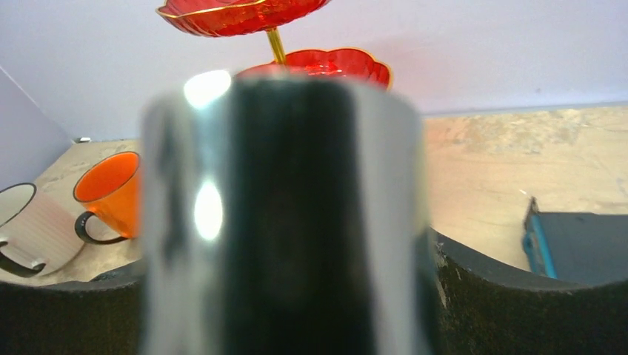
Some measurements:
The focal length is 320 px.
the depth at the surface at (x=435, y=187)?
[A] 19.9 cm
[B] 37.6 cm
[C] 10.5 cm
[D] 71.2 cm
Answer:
B
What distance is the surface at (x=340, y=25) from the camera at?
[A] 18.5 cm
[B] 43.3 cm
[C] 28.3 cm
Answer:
B
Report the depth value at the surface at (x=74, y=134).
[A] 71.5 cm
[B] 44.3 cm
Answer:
A
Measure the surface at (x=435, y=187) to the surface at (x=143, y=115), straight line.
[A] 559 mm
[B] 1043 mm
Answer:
A
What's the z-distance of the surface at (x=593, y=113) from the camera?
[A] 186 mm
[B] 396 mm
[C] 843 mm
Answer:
B
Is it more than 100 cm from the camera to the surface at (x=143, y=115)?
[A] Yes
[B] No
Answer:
B
